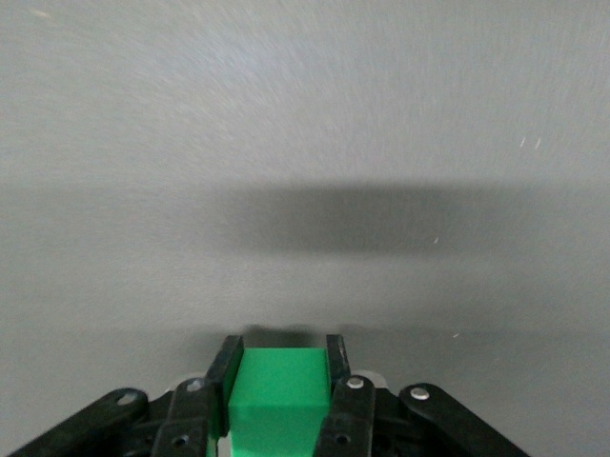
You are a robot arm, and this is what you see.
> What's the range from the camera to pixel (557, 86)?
136 mm.
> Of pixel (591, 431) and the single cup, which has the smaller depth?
Single cup not found.
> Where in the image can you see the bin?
Not in view.
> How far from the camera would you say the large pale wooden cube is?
Not found.
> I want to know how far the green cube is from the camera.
125 mm.
